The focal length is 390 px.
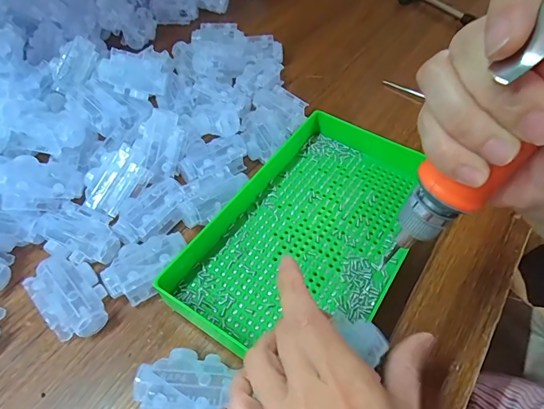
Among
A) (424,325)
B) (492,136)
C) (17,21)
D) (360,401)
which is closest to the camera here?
(492,136)

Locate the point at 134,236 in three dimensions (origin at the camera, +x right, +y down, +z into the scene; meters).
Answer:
(-0.119, 0.028, 0.337)

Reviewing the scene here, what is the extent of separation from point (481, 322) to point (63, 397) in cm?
31.8

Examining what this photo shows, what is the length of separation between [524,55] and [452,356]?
239 mm

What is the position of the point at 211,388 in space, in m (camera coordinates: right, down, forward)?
(-0.040, 0.120, 0.255)

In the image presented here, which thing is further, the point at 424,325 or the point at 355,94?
the point at 355,94

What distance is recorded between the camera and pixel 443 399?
0.908 ft

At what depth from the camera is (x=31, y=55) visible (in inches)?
18.66

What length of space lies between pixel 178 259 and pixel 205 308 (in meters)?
0.045

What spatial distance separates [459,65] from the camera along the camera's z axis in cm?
15.6

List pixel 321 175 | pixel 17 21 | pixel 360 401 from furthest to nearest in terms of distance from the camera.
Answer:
1. pixel 17 21
2. pixel 321 175
3. pixel 360 401

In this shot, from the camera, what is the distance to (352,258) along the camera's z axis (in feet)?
1.086

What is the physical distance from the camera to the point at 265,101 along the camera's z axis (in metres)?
0.442

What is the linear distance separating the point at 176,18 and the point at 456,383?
56.7 cm

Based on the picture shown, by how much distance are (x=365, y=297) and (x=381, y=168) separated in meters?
0.145

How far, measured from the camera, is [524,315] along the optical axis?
1.557ft

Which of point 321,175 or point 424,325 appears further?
point 321,175

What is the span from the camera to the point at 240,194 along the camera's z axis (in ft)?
1.196

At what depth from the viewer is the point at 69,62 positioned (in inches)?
17.61

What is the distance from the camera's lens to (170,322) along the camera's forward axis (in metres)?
0.309

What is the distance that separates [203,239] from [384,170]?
0.633 feet

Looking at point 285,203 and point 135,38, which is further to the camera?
point 135,38

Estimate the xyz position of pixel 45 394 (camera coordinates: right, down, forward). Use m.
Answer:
(-0.160, 0.133, 0.275)
